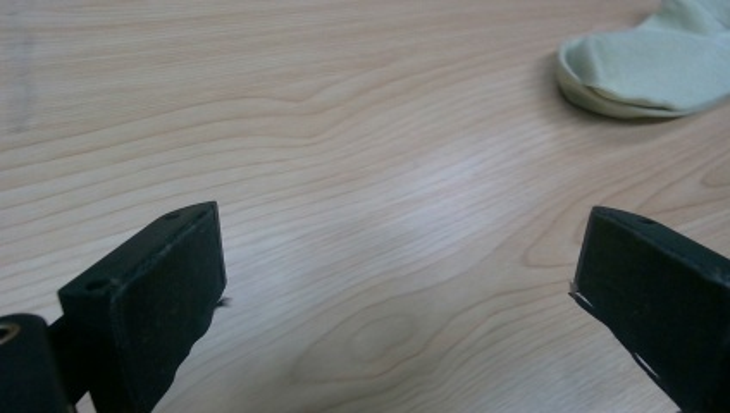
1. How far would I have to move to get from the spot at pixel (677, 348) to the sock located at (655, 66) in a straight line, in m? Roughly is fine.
0.23m
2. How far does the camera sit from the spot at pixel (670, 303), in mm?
Approximately 68mm.
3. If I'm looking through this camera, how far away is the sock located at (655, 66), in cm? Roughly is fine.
The sock located at (655, 66) sits about 23cm away.
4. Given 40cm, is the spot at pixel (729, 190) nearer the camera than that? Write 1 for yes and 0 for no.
1
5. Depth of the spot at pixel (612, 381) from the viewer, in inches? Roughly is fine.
5in.
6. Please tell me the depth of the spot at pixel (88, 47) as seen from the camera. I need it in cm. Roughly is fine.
It's roughly 19cm from the lens.
